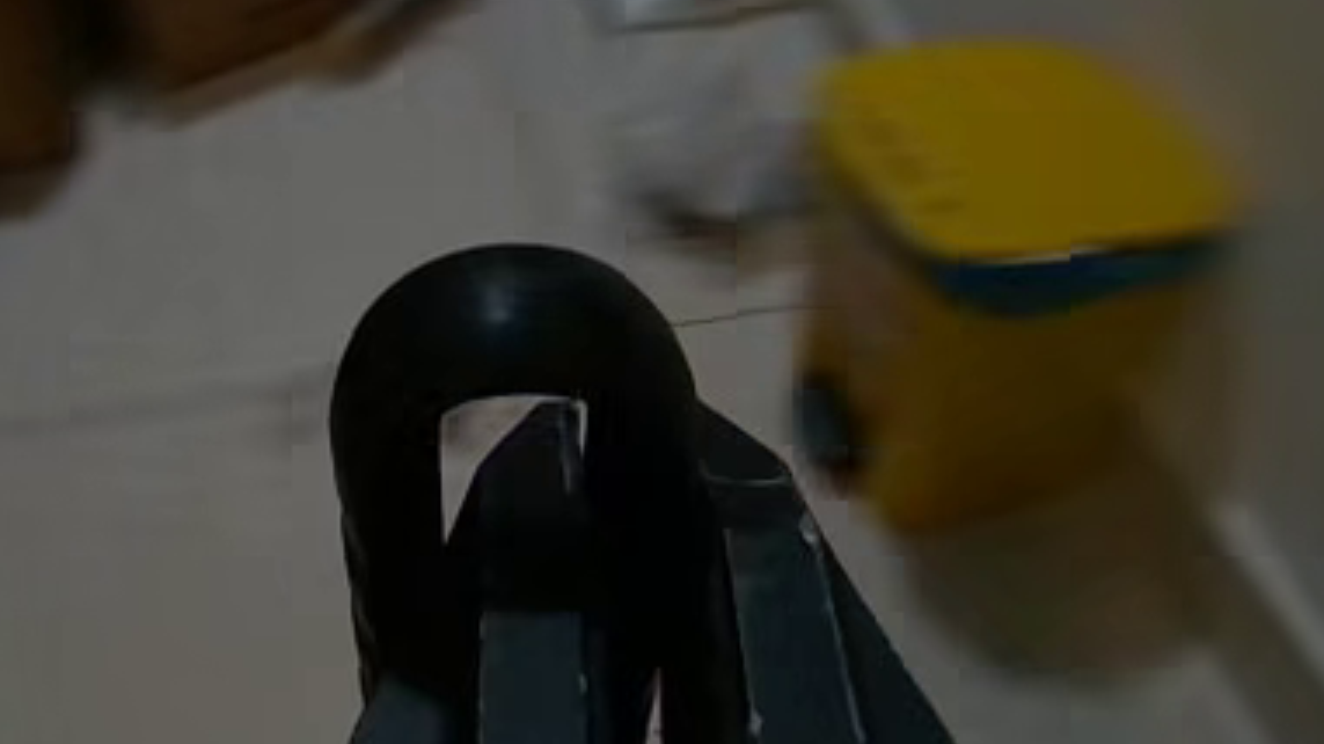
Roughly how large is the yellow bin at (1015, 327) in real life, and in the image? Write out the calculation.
True size ≈ 31.4 cm
Endpoints: (1004, 508), (1033, 43)
Size in the image = √((1033 − 1004)² + (508 − 43)²) = 466 px
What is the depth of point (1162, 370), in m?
0.916
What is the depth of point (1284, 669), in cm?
83.1
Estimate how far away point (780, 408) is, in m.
1.048
